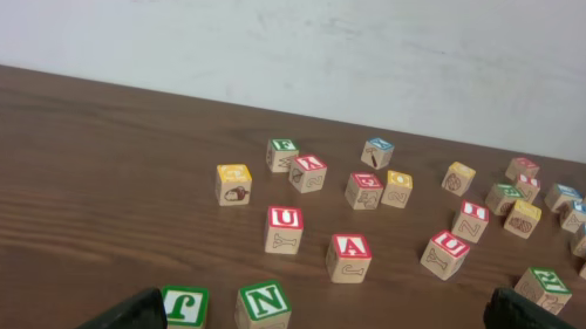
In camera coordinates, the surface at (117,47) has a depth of 23 inches.
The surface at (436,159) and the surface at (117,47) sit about 20 inches from each other.
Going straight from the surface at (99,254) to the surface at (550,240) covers 19 inches.
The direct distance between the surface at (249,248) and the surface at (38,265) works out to 6 inches.
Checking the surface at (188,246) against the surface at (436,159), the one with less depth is the surface at (188,246).
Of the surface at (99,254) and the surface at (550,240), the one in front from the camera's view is the surface at (99,254).
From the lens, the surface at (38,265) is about 12 inches away.
